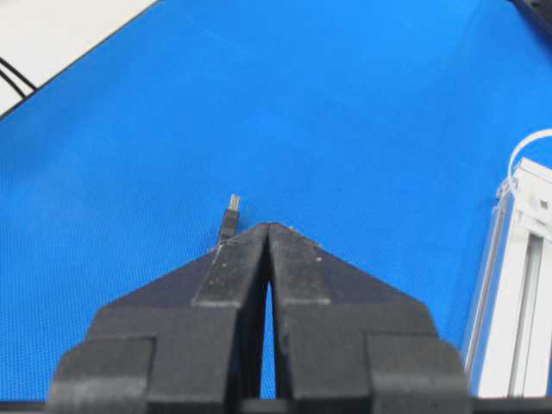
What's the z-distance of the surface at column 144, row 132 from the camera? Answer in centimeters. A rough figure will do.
It's roughly 31 centimeters from the lens.
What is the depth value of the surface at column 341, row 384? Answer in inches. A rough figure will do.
Estimated at 3 inches.
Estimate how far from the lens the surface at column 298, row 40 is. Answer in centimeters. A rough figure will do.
That's 40 centimeters.
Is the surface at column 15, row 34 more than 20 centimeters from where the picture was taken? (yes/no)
Yes
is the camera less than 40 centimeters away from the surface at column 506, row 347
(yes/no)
Yes
